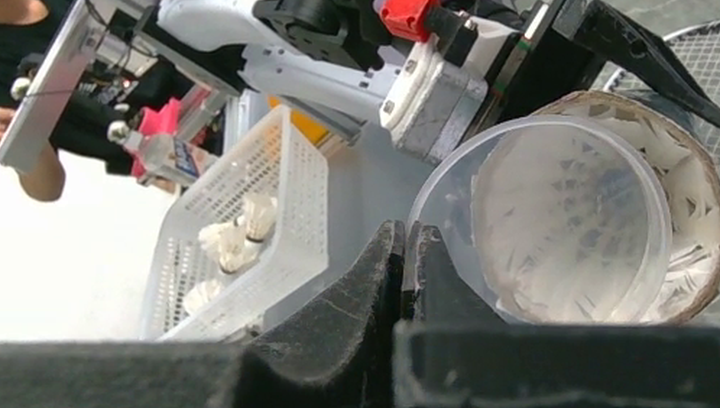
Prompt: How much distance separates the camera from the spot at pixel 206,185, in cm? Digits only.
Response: 104.6

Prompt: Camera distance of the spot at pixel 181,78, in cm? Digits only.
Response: 151.4

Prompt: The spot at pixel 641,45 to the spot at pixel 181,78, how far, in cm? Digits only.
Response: 136.9

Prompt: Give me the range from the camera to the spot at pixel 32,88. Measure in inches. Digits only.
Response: 38.0

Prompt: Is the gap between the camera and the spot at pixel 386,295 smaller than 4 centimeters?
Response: No.

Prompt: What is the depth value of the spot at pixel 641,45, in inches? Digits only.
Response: 11.0

